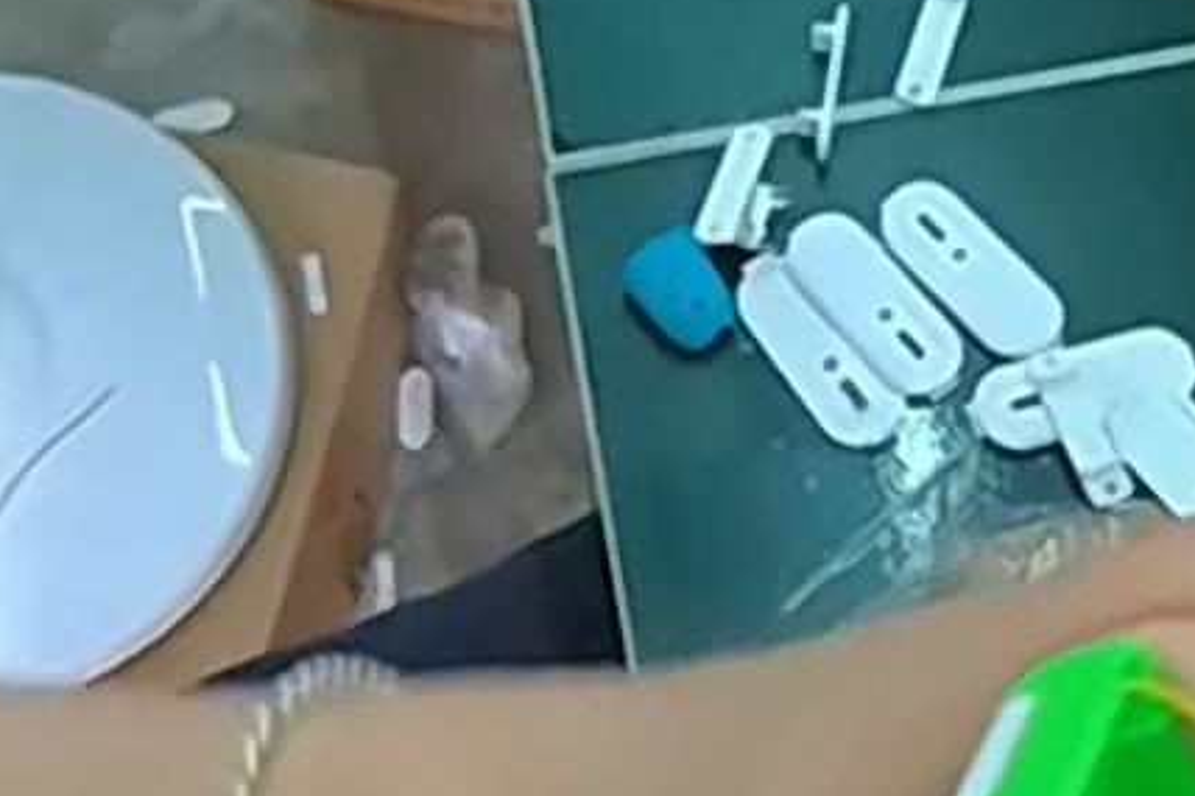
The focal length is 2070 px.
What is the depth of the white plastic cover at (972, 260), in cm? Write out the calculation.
Endpoints: (891, 192), (1049, 350)
Actual size: about 5.0 cm
Apparent size = sqrt((1049 - 891)^2 + (350 - 192)^2) = 223 px
Distance from the camera = focal length * actual size / apparent size = 2070 * 5.0 / 223 = 46.4 cm
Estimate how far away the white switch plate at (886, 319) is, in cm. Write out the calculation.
Endpoints: (801, 221), (949, 392)
Actual size: about 5.0 cm
Apparent size = sqrt((949 - 801)^2 + (392 - 221)^2) = 226 px
Distance from the camera = focal length * actual size / apparent size = 2070 * 5.0 / 226 = 45.8 cm
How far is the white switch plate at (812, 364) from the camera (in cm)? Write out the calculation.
Endpoints: (742, 269), (889, 443)
Actual size: about 5.0 cm
Apparent size = sqrt((889 - 742)^2 + (443 - 269)^2) = 228 px
Distance from the camera = focal length * actual size / apparent size = 2070 * 5.0 / 228 = 45.4 cm
